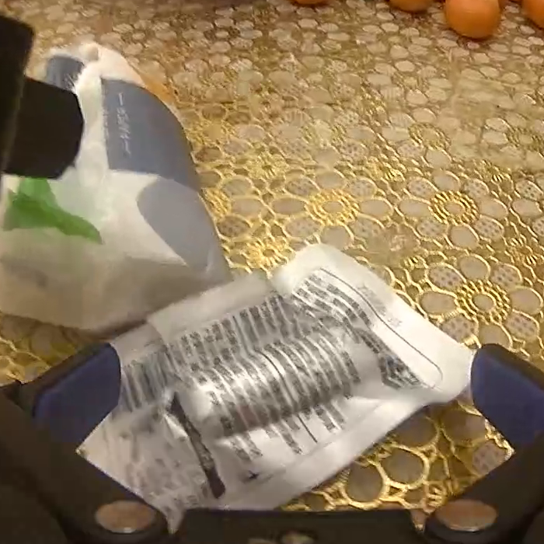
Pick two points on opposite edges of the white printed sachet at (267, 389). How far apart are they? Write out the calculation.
Physical size ≈ 6.0 cm
Edge pixels: (206, 292), (324, 481)
Apparent size = √((324 − 206)² + (481 − 292)²) = 223 px
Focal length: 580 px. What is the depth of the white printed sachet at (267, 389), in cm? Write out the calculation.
Depth = focal length × physical size / apparent size = 580 × 6.0 / 223 = 15.6 cm
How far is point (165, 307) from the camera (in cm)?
16.1
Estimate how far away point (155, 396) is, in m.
0.144
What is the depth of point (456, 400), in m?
0.164
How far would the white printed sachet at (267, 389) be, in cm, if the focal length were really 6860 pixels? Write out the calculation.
Depth = focal length × physical size / apparent size = 6860 × 6.0 / 223 = 184.6 cm
